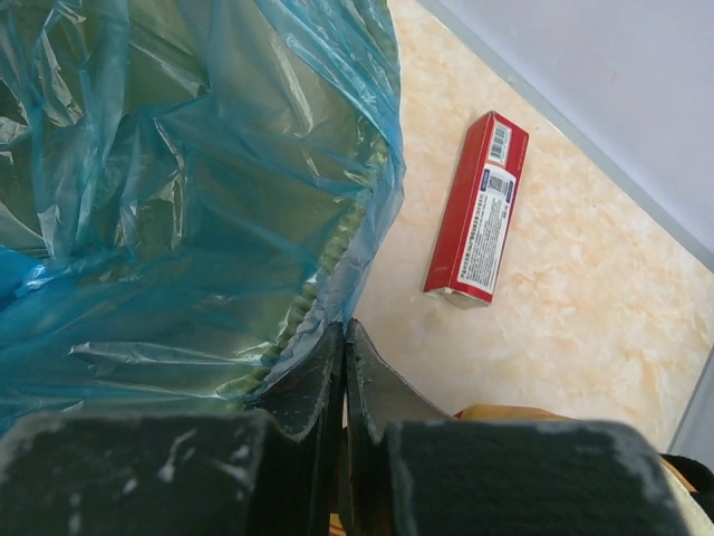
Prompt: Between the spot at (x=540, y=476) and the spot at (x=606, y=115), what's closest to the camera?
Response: The spot at (x=540, y=476)

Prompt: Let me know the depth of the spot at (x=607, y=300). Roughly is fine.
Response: About 0.47 m

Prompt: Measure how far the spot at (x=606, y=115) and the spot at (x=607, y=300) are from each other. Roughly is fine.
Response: About 0.21 m

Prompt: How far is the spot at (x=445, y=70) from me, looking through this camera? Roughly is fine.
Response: About 0.47 m

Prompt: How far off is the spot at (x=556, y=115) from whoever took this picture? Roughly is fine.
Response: About 0.50 m

